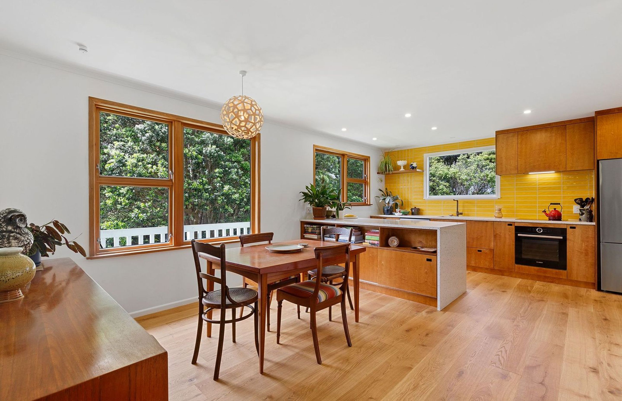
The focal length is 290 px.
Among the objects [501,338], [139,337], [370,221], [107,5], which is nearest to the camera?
[139,337]

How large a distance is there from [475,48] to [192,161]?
9.97ft

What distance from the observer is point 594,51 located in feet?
7.48

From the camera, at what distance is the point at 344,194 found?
220 inches

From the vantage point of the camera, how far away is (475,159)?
5.44m

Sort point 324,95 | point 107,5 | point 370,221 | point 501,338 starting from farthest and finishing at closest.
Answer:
1. point 370,221
2. point 324,95
3. point 501,338
4. point 107,5

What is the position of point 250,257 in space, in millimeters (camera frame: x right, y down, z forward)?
(-477, 449, 2305)

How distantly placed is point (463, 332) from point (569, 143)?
3445mm

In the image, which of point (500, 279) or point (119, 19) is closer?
point (119, 19)

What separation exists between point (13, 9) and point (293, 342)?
299 cm

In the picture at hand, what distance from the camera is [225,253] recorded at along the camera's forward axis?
2.20 m

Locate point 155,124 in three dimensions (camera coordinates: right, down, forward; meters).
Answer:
(-1.70, -0.83, 3.20)

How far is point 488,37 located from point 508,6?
338 millimetres

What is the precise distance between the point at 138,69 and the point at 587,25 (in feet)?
11.3

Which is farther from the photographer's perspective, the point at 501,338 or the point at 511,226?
the point at 511,226

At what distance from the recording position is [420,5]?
1771mm

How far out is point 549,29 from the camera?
2.00 meters

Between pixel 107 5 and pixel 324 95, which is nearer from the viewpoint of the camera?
pixel 107 5

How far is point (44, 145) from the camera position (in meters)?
2.47

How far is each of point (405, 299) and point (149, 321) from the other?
2.80 metres

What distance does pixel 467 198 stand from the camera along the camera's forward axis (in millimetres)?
5500

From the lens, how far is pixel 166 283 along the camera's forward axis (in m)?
3.15

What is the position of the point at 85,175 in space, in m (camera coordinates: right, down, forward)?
(-2.06, -0.23, 2.67)
